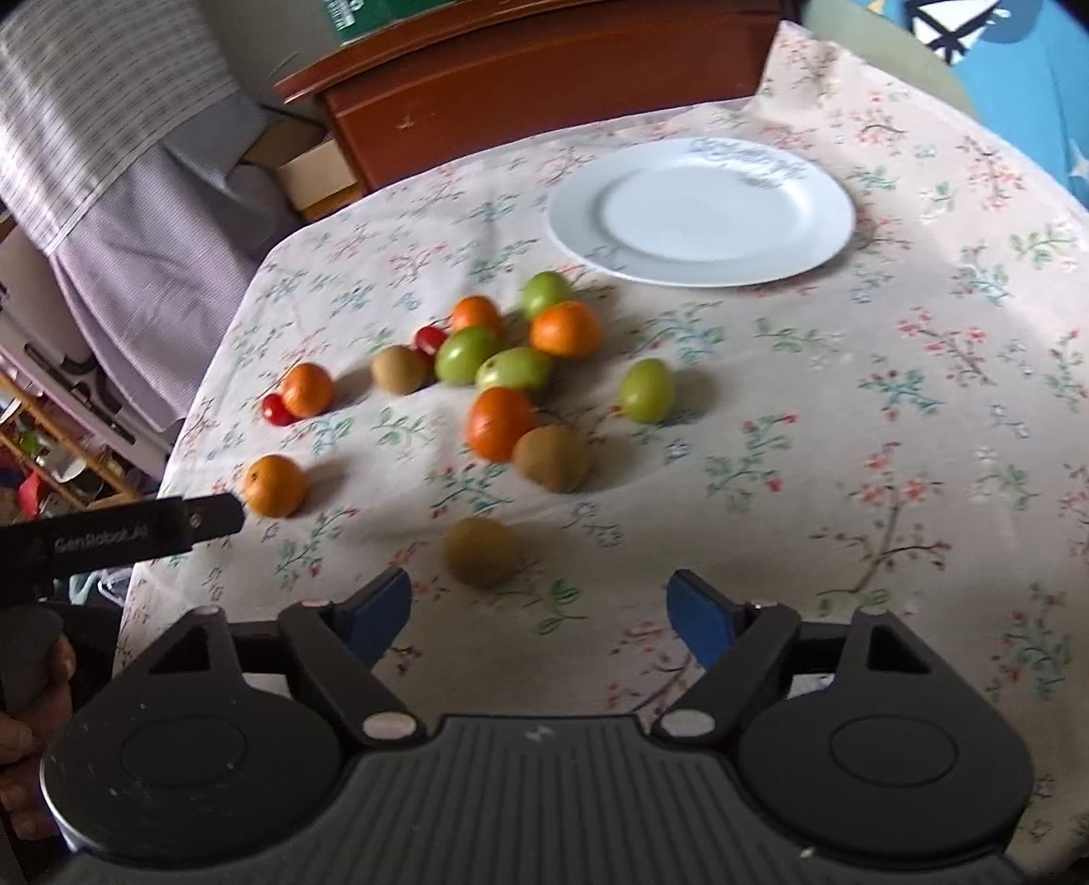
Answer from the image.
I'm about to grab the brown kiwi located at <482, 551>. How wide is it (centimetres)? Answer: Around 3.0 centimetres
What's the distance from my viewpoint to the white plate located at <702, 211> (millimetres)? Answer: Around 294 millimetres
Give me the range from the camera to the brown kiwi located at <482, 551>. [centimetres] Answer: Around 18.3 centimetres
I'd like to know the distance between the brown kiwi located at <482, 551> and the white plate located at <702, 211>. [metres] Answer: Around 0.260 metres
